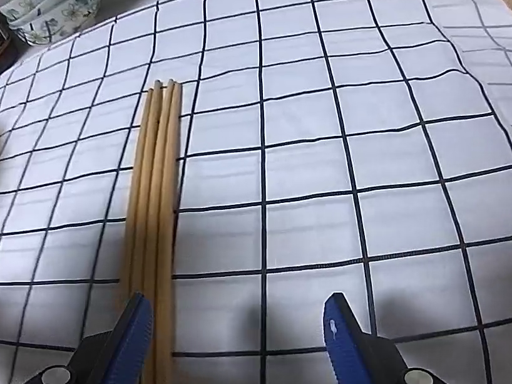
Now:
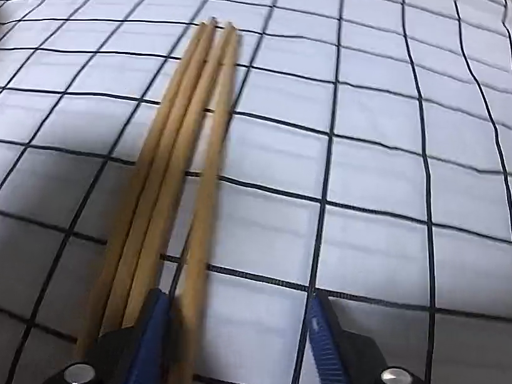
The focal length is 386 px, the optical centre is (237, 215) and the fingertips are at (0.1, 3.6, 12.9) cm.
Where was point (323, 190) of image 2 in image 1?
[263, 194]
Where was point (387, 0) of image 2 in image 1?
[297, 5]
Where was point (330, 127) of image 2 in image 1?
[261, 141]
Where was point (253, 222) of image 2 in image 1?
[215, 234]
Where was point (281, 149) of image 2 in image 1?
[227, 173]
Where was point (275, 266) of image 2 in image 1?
[236, 262]
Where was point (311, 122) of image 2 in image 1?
[246, 143]
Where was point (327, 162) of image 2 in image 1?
[263, 171]
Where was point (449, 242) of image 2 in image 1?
[377, 201]
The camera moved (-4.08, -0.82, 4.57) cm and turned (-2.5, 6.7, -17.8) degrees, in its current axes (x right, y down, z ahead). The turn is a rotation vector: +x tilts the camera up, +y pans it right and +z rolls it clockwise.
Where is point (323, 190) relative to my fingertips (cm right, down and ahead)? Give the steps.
Match in image 1: (263, 194)
Lens distortion: small
Without the rotation = (263, 194) rotated by (2.5, -6.7, 17.8) degrees = (226, 179)
Parallax in x = 226 - 323 = -97 px
Pixels from centre = 226 - 237 = -11 px
Depth = (focal length * move right - pixels from centre * move ahead) / parallax = (386 * (-4.08) - (-11) * 4.57) / (-97) = (-1574.88 - (-50.27)) / (-97) = -1524.61 / (-97) = 15.7 cm
Right of the camera = (x - centre x) * depth / focal length = (323 - 237) * 15.7 / 386 = 3.5 cm
Down from the camera = (y - centre y) * depth / focal length = (190 - 215) * 15.7 / 386 = -1.0 cm
From the fingertips = (right, down, depth) - fingertips = (3.5, -1.0, 15.7) - (0.1, 3.6, 12.9) = (3.4, -4.6, 2.8) cm
Between the fingers? no
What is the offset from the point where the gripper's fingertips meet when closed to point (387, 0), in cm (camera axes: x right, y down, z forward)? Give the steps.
Match in image 1: (297, 5)
Lens distortion: too large to triangulate
Depth by eye ≈ 24.2 cm
Right of the camera ≈ 11.3 cm
Down from the camera ≈ -16.2 cm
From the fingertips = (right, down, depth) - fingertips = (11.3, -16.2, 24.2) - (0.1, 3.6, 12.9) = (11.2, -19.8, 11.3) cm
Between the fingers? no
